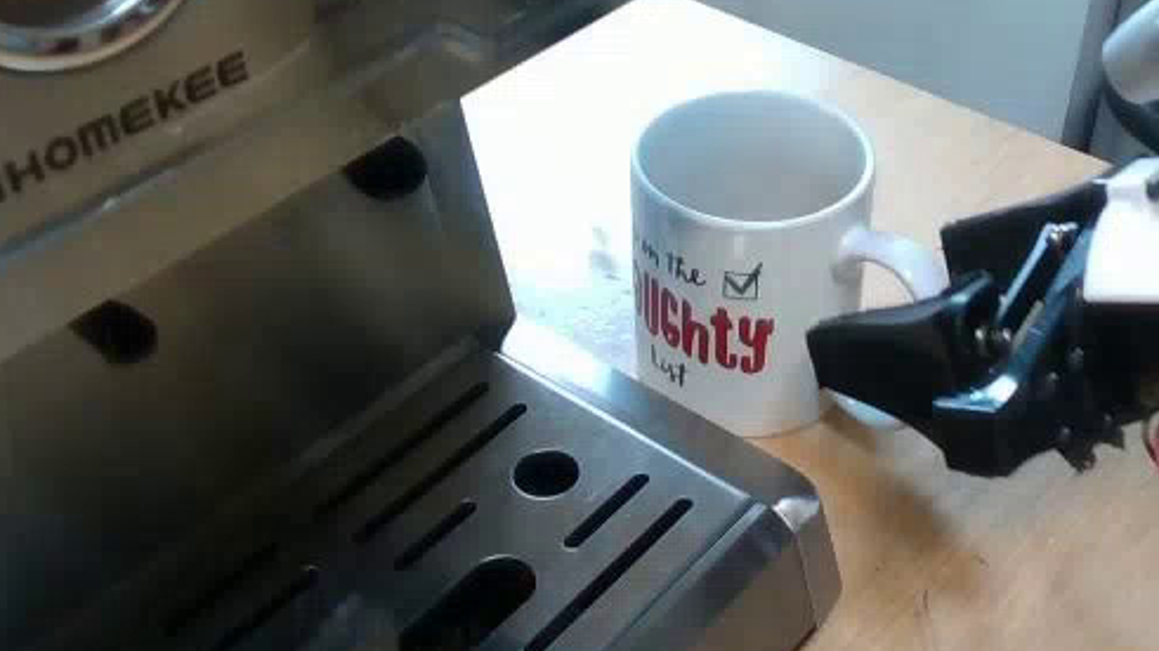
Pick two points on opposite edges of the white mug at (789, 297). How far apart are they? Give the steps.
Real span ≈ 11.7 cm
Edges: (789, 95), (789, 430)
Span in the image = 430 − 95 = 335 px
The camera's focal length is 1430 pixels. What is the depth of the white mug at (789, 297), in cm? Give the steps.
Depth = focal length × real span / span in the image = 1430 × 11.7 / 335 = 49.9 cm
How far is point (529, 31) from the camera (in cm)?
24.9
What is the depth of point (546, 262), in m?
0.571
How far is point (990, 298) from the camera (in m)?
0.416
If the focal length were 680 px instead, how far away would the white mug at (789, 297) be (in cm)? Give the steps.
Depth = focal length × real span / span in the image = 680 × 11.7 / 335 = 23.7 cm
